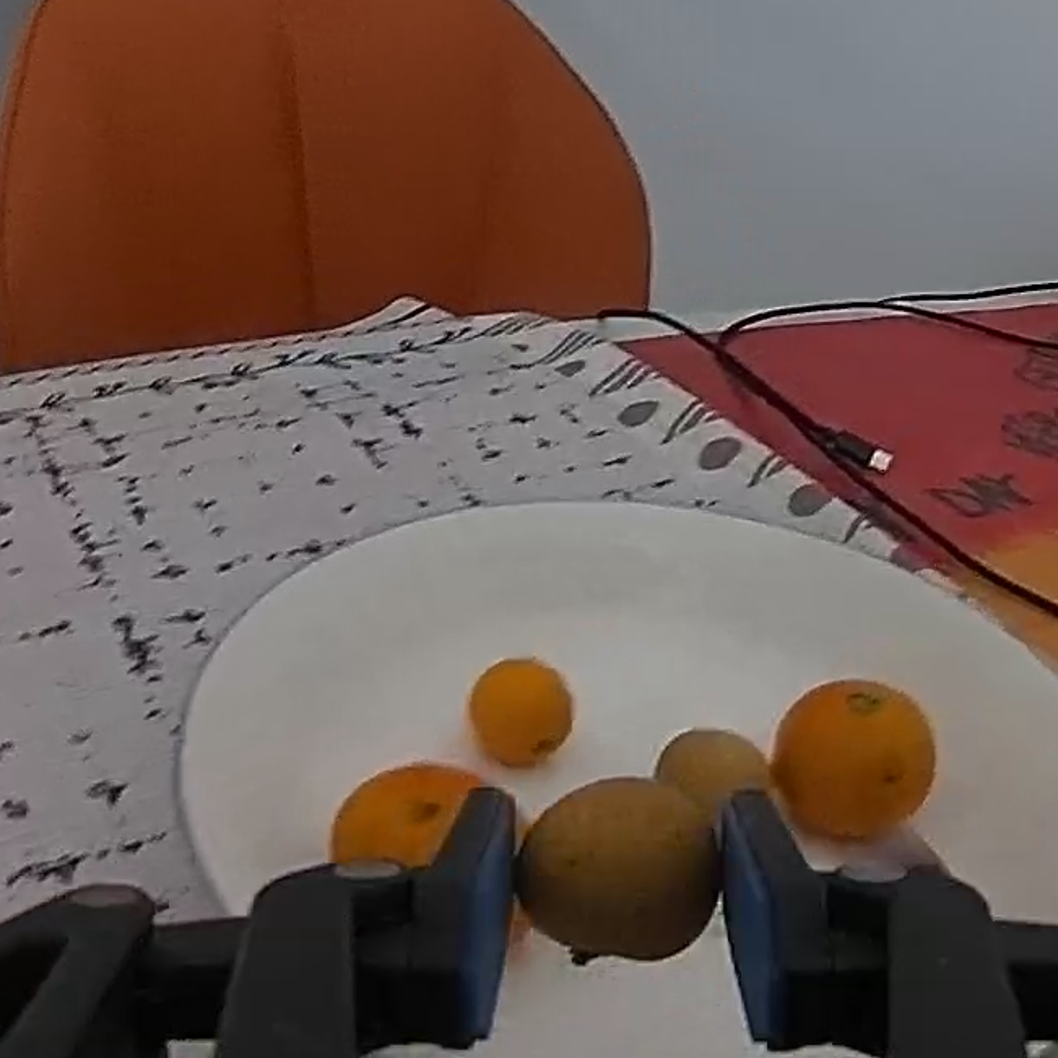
### If sunlight bounced off a mirror at the small orange at column 849, row 748 and landed on the yellow-green round fruit at column 623, row 857, which way in the frame would the reflected light travel, left or right?
left

### Camera's view: is rightward or leftward the way to push the yellow-green round fruit at column 623, row 857 so it ends up touching the small orange at column 849, row 748?
rightward

### If someone said the yellow-green round fruit at column 623, row 857 is farther from the camera than the small orange at column 849, row 748, would they be wrong or right?
wrong

### If you ran a tape measure from the lens to each object, which of the small orange at column 849, row 748 or the yellow-green round fruit at column 623, row 857 would give the smaller reading?
the yellow-green round fruit

